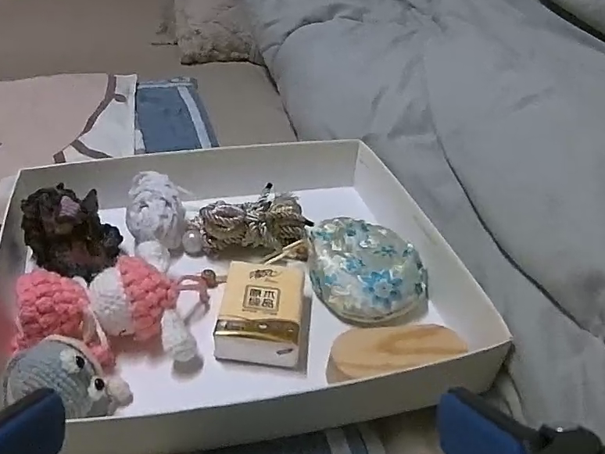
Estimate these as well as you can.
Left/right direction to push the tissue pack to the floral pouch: right.
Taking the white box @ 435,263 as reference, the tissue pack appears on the left side in the photo.
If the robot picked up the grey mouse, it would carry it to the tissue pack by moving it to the right in the frame.
